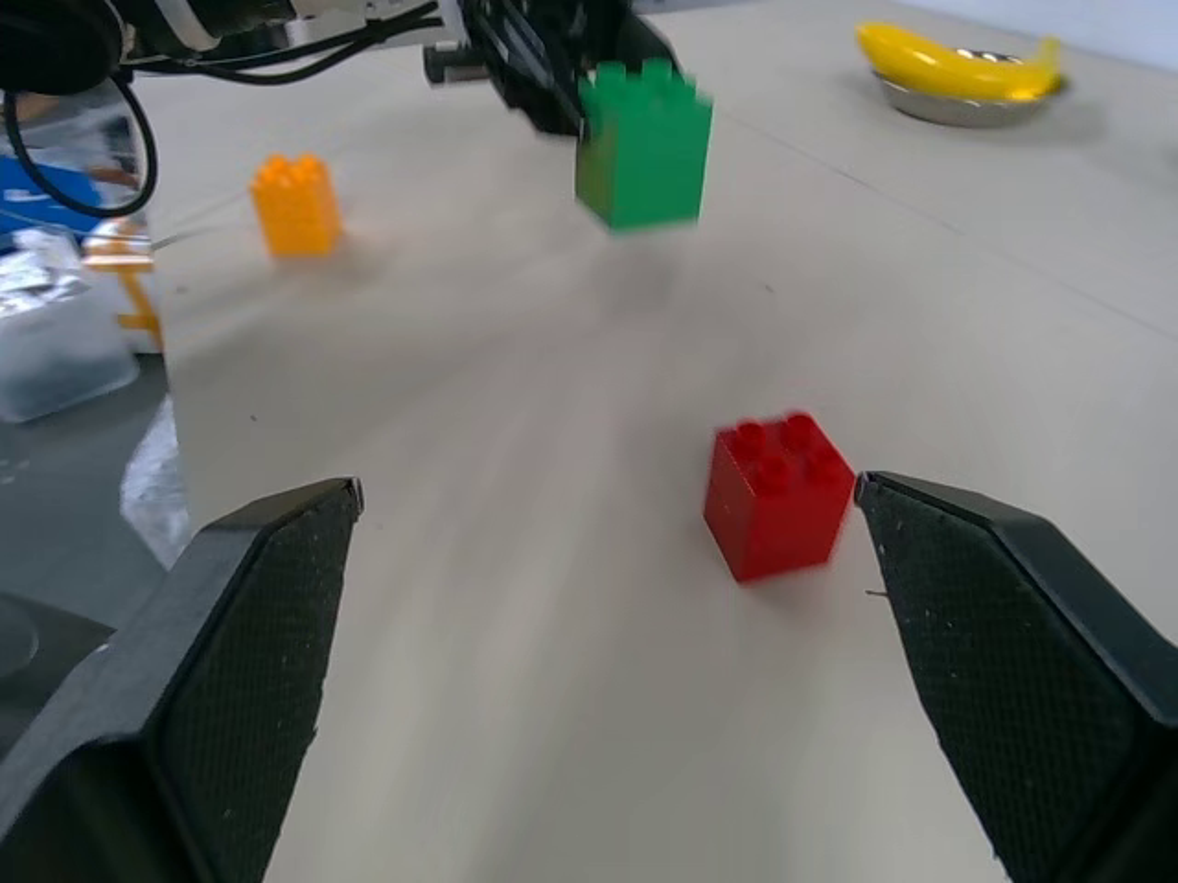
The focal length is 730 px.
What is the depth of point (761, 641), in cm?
21.3
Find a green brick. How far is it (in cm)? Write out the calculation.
Pixel: (645, 151)
Opposite edges: (639, 226), (648, 61)
Apparent size = √((648 − 639)² + (226 − 61)²) = 165 px
Actual size ≈ 6.2 cm
Depth = focal length × actual size ÷ apparent size = 730 × 6.2 ÷ 165 = 27.4 cm
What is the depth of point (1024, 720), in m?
0.067
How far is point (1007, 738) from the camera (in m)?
0.070
